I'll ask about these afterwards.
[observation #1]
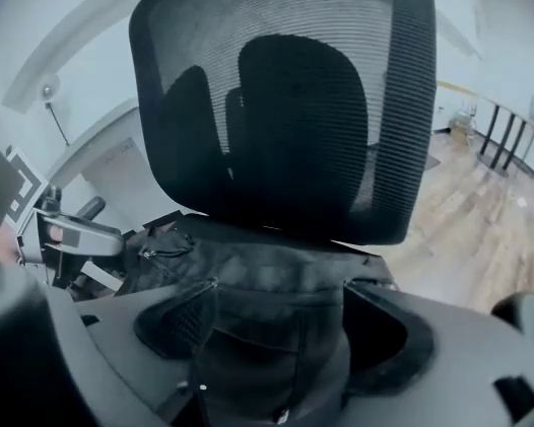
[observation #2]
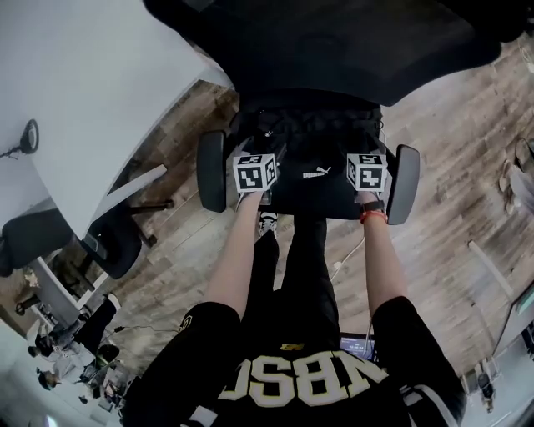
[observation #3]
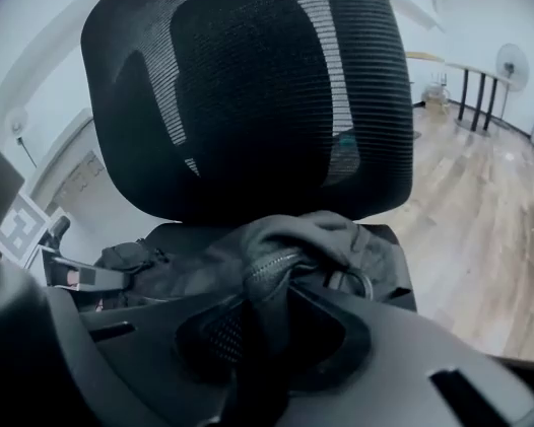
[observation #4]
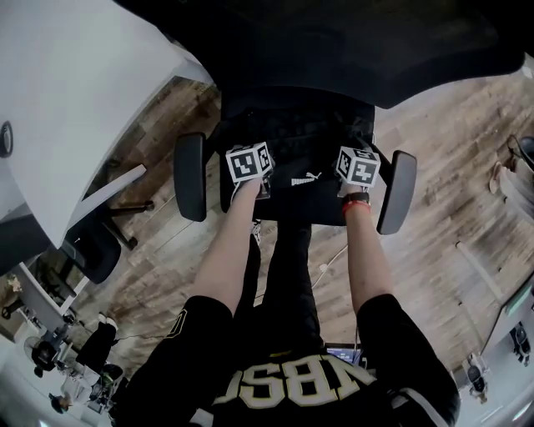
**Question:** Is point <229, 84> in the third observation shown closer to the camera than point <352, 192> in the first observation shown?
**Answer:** yes

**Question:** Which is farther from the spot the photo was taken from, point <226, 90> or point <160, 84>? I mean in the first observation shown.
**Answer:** point <160, 84>

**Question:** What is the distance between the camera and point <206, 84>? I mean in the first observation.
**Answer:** 15.1cm

